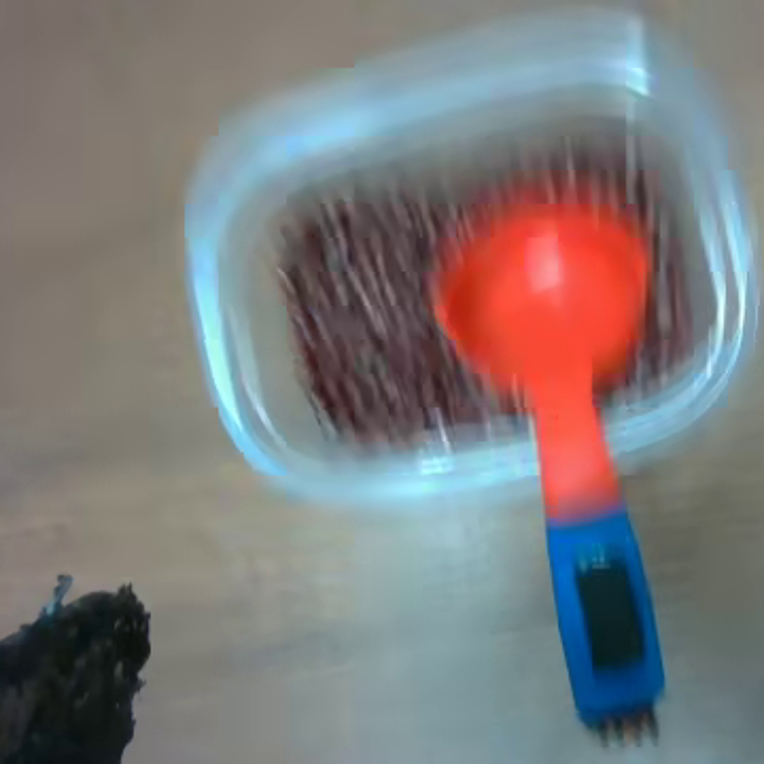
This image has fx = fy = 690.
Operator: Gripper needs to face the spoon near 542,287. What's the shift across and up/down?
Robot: Slide 0.017 metres to the right and 0.007 metres up.
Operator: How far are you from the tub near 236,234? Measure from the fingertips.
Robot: It's 0.164 metres.
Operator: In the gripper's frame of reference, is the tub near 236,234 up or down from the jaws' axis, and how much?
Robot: In the gripper frame, the vertical correction needed to align with the tub near 236,234 is 0.023 metres up.
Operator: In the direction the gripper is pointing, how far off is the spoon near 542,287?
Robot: I'd say 0.139 metres.
